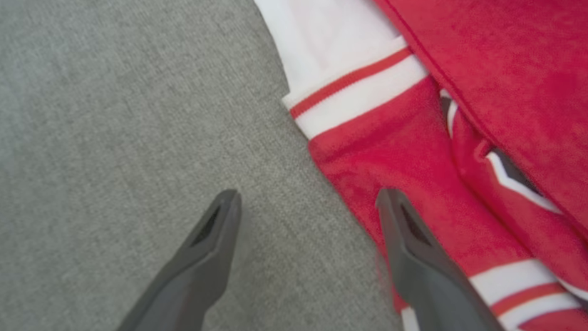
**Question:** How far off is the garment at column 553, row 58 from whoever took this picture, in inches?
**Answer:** 3.8 inches

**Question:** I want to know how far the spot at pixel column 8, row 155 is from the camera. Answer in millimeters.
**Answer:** 105 millimeters

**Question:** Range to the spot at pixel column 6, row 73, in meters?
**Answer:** 0.115 meters

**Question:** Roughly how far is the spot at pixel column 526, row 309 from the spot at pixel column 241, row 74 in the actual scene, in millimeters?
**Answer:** 110 millimeters

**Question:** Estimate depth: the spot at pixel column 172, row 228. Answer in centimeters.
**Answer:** 9.9 centimeters

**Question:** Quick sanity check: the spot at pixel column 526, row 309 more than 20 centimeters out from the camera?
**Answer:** no

